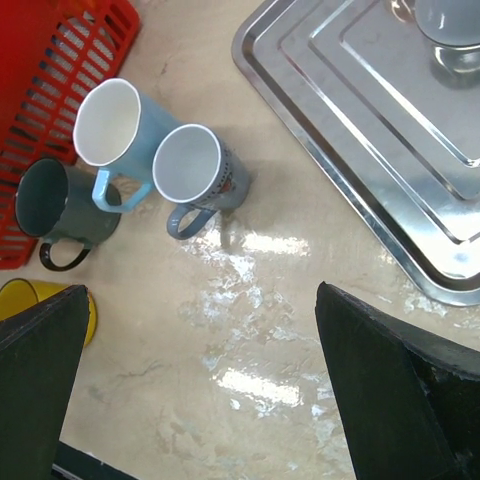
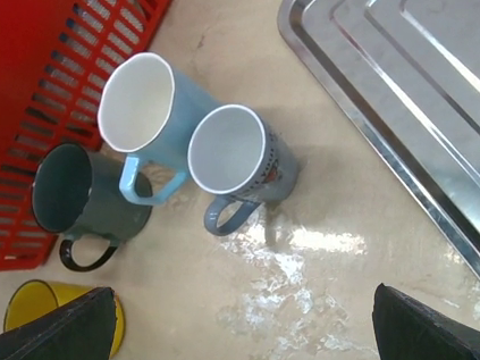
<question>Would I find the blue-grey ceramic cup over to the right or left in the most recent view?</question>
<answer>left</answer>
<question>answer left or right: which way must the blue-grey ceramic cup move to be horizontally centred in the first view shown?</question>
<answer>right</answer>
